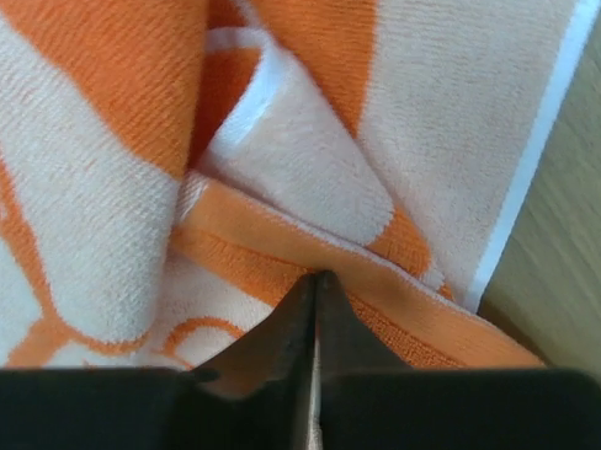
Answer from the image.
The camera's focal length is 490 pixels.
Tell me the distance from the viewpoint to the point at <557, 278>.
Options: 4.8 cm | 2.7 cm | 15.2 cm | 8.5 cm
15.2 cm
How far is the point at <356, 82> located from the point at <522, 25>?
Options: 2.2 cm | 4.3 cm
4.3 cm
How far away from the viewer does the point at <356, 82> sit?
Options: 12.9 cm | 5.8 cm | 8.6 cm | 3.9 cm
12.9 cm
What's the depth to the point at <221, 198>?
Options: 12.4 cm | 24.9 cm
12.4 cm
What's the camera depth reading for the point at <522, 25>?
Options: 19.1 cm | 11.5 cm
11.5 cm
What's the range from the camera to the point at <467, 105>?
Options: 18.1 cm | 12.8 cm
12.8 cm
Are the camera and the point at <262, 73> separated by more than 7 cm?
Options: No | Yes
Yes
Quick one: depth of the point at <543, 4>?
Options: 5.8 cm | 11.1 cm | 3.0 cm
11.1 cm
